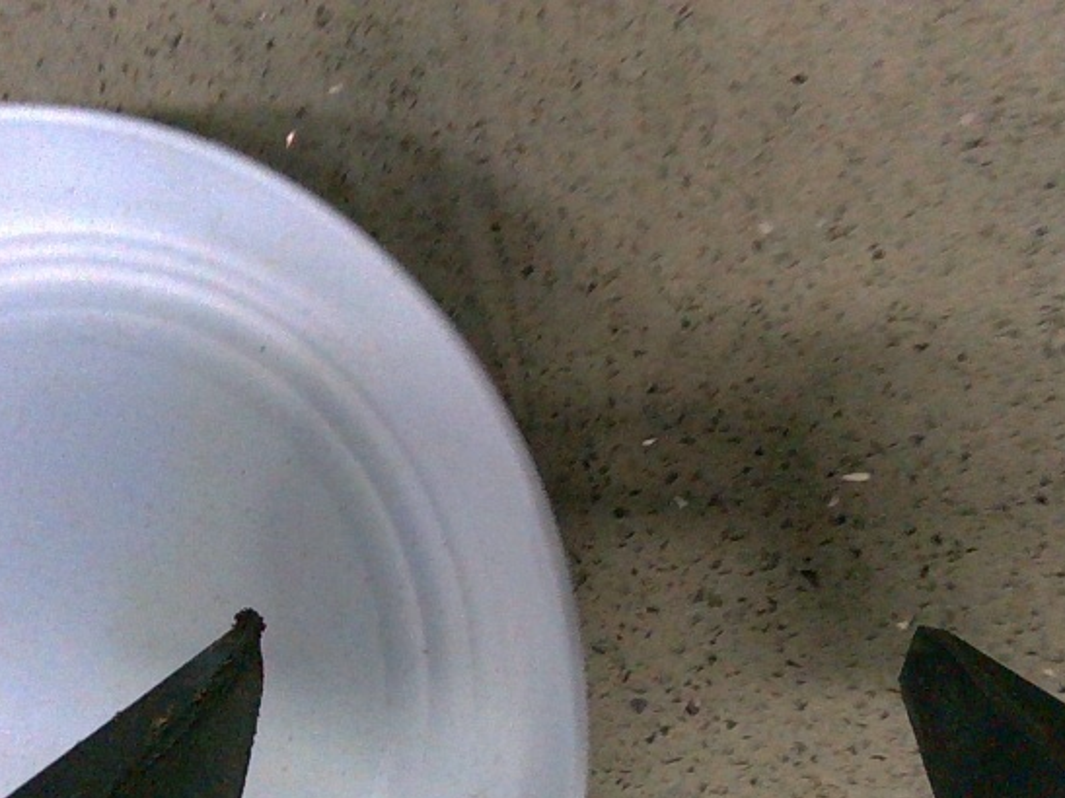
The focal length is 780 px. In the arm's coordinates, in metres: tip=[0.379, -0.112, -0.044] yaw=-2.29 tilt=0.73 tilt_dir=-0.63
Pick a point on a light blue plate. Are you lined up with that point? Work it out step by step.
Light blue plate: pixel (182, 489)
Going straight down, the gripper lands at: (571, 648)
Error right in the picture ≈ -0.075 m
Error up in the picture ≈ 0.029 m
Picture right, in the arm's axes = (cos(yaw), sin(yaw)) = (cos(-2.29), sin(-2.29)) = (-0.659, -0.752)
Picture up, in the arm's axes = (-sin(yaw), cos(yaw)) = (0.752, -0.659)
Move = error right · picture right + error up · picture up = -0.075 · (-0.659, -0.752) + 0.029 · (0.752, -0.659) = (0.071, 0.037) m
Target = tip + move = (0.379, -0.112) + (0.071, 0.037) = (0.450, -0.075) m
Distance to move = √(0.071² + 0.037²) = 0.080 m
Lined up (within 0.02 m)? 0.080 ≥ 0.02, so no
